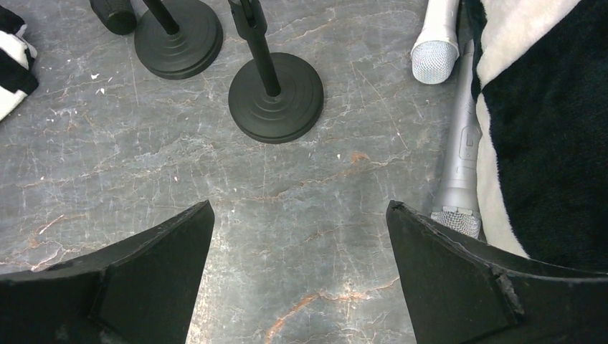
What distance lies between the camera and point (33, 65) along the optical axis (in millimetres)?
407

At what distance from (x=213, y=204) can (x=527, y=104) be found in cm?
30.2

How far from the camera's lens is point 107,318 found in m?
0.069

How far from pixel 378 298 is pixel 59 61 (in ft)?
1.619

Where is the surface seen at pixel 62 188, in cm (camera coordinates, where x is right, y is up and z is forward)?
(-28.7, -1.9, 36.8)

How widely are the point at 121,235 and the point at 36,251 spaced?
0.102 metres

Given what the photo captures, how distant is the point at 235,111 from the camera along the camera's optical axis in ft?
1.176

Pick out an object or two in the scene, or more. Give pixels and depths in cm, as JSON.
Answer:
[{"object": "white microphone", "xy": [439, 36], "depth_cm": 32.4}, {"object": "silver-grey microphone", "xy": [462, 143], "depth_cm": 31.4}]

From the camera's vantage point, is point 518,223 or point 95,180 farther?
point 95,180

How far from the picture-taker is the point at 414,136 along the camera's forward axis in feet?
1.151

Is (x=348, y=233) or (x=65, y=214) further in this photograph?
(x=65, y=214)

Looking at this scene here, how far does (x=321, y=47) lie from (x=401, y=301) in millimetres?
304

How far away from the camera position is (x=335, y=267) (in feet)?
1.072

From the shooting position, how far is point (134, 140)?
1.228 ft

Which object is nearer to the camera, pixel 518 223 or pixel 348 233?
pixel 518 223

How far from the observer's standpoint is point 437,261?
0.096 meters

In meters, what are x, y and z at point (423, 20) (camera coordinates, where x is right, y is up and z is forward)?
(0.150, 0.189, 0.381)

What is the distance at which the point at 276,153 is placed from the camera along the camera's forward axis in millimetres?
358
